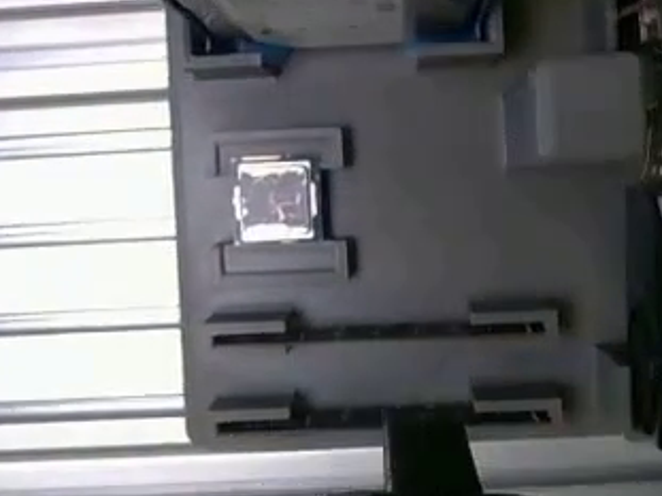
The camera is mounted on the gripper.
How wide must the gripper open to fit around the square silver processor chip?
Approx. 3.5 cm
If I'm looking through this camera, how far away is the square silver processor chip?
Approx. 34.6 cm
